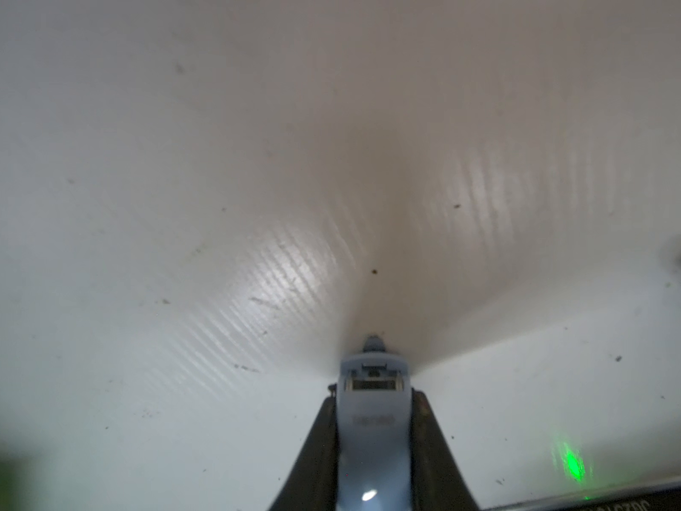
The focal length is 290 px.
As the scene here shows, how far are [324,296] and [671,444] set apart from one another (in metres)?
0.171

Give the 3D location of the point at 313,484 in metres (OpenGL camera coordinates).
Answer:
(-0.005, -0.046, -0.064)

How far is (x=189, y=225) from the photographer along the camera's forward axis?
0.082m

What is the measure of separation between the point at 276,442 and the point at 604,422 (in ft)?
0.467

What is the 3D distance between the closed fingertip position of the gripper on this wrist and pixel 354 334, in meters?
0.024

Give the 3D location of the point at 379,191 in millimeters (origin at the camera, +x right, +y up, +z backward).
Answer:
(11, 16, -75)

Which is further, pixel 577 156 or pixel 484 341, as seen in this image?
pixel 484 341

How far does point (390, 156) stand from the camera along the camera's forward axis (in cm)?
7.0

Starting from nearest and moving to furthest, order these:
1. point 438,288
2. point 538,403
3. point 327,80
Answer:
point 327,80
point 438,288
point 538,403

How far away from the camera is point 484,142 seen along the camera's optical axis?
6.6cm

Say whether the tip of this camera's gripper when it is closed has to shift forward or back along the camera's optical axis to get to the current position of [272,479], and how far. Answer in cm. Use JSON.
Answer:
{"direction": "forward", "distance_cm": 5.2}

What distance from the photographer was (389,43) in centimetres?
5.9

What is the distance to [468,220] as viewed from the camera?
0.077 m

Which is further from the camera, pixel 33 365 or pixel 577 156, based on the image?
pixel 33 365

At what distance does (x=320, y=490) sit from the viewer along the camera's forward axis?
0.213 ft

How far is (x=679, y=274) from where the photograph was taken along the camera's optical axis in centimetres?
7.7

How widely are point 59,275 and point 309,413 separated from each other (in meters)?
0.094

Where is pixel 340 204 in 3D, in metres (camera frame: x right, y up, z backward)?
(0.001, 0.013, -0.077)

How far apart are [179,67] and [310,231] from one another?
0.145 feet

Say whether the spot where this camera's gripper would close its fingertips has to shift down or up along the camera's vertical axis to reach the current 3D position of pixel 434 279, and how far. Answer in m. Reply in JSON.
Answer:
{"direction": "up", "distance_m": 0.042}

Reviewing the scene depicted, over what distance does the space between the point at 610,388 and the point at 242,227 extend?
0.477 feet

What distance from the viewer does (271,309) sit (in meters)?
0.097

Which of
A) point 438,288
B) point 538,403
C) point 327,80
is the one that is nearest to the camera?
point 327,80

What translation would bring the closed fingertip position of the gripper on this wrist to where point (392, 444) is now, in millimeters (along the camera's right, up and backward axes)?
(4, -1, 16)

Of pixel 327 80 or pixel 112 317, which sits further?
pixel 112 317

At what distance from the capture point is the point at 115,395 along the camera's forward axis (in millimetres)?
119

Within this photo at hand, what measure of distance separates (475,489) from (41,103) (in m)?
0.213
